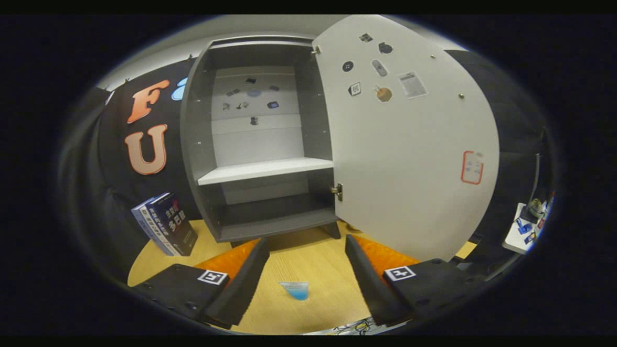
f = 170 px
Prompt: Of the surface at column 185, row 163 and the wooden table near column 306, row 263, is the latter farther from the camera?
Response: Yes.

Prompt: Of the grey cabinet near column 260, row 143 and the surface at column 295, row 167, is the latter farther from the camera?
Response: No.

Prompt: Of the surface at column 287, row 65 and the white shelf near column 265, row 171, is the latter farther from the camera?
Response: No.

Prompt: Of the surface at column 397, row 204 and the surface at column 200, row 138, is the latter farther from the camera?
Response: Yes.

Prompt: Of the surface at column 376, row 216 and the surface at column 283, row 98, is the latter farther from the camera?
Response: Yes.

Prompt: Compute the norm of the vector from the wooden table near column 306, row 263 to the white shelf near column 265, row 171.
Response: ~0.331m

